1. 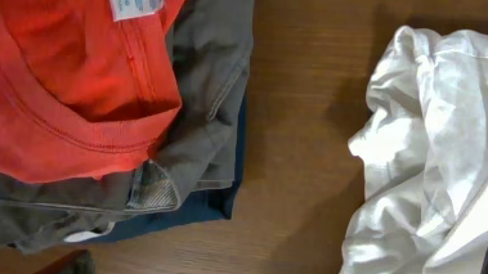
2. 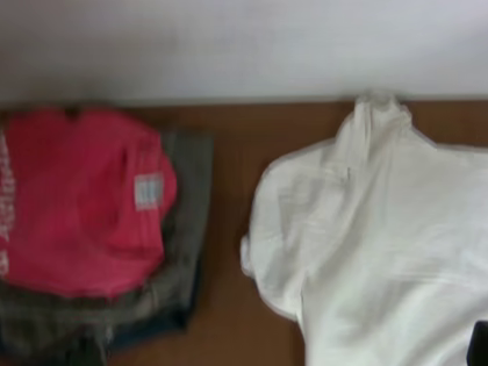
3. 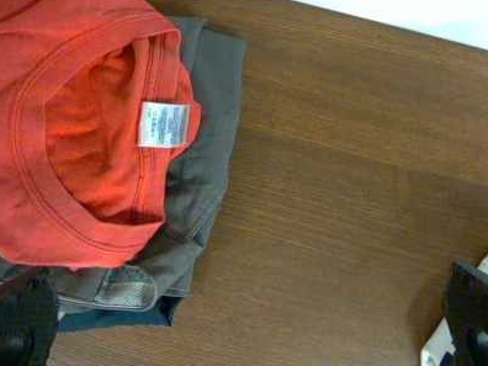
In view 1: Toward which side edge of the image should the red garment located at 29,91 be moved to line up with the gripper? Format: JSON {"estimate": "right"}
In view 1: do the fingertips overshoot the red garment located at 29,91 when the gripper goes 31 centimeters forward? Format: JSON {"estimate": true}
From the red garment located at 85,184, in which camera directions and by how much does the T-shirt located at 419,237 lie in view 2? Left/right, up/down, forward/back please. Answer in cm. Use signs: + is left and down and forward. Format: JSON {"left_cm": -41.1, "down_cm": 6.7, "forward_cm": 4.8}
